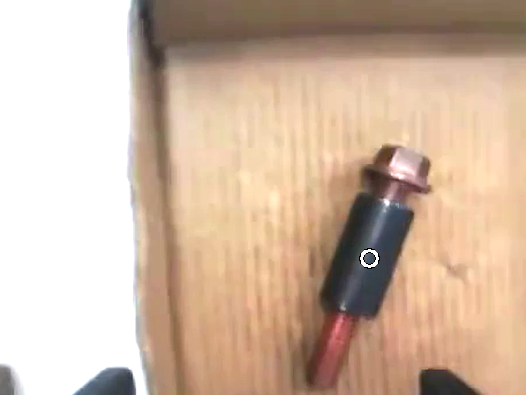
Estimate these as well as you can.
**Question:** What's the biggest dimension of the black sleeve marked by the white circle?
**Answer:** About 3.3 centimetres, I think.

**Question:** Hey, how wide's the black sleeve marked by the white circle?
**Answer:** About 1.7 centimetres across.

